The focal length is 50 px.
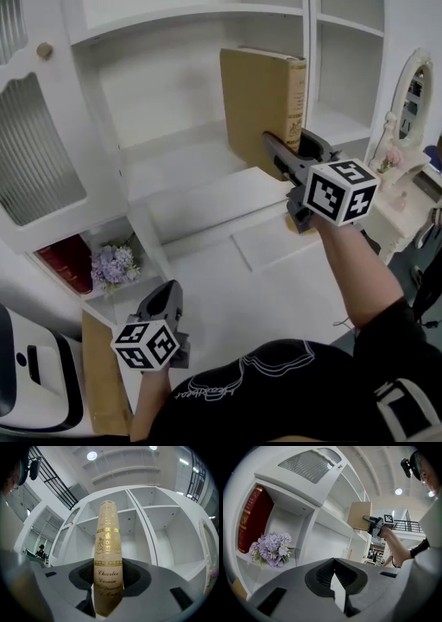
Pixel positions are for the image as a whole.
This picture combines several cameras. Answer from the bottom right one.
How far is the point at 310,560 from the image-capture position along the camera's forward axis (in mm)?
405

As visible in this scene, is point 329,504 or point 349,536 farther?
point 349,536

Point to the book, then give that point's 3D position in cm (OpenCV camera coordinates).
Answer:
[359, 516], at (18.7, -12.1, 32.9)

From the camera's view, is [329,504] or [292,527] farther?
[329,504]

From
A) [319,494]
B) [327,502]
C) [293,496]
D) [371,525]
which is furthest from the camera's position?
[327,502]

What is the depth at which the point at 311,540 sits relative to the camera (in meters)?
0.407

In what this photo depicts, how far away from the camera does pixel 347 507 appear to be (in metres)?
0.564

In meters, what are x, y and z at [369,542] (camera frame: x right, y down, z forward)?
(1.377, 0.364, 1.715)

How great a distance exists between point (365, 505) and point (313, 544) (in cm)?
51.7

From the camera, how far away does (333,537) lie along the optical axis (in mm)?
551

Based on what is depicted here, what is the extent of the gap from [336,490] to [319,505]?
14.26 inches

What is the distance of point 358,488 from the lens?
0.514 m

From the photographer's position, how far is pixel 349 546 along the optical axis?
77.3 cm

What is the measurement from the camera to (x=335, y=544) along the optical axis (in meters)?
0.581

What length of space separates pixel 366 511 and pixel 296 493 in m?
0.394

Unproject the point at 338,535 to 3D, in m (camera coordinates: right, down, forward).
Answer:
(0.063, 0.019, 0.596)

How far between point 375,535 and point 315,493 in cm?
34.7

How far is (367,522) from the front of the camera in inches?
11.59
